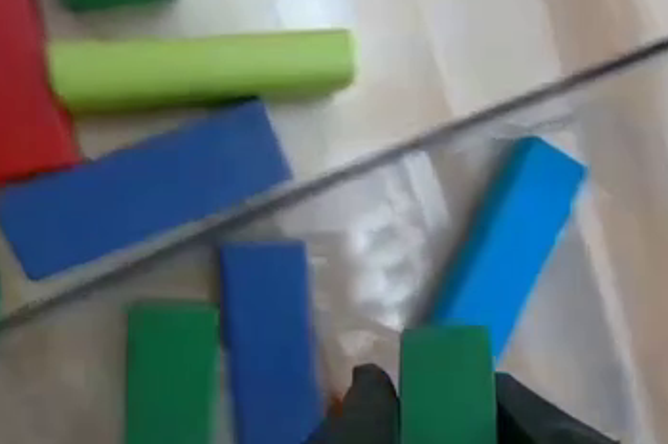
Input: In photo terms, if a rope tied to the green bar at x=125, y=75 is pulled rightwards, does the green bar move toward the centre or away from the centre?
Output: toward the centre
Input: Turning the picture 90 degrees clockwise into portrait, which half would hold the green bar, the bottom or top?
Output: top
